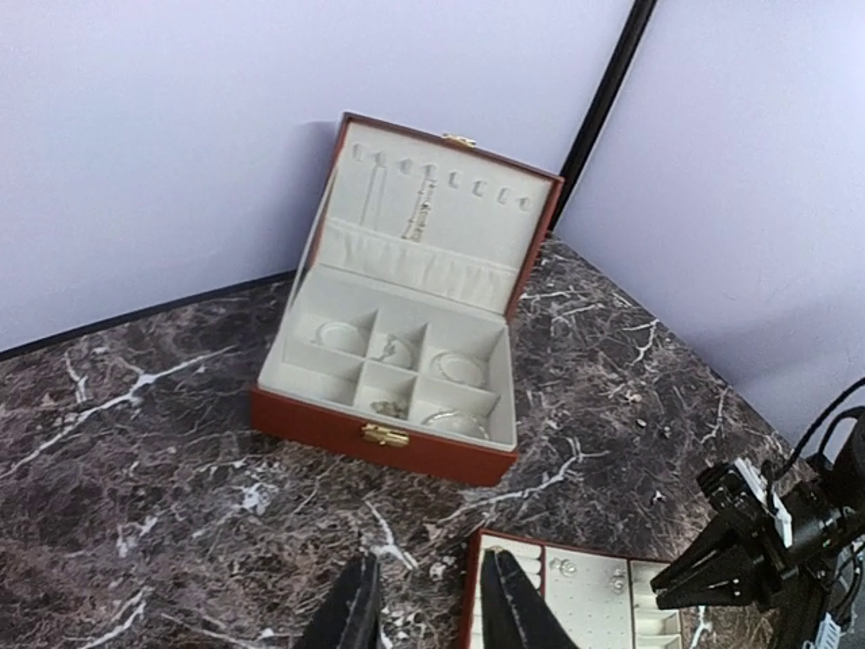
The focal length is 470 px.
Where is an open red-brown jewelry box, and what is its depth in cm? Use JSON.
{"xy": [379, 431], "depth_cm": 36.4}
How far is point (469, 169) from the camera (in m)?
0.452
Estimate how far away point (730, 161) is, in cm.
63.6
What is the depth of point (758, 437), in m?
0.584
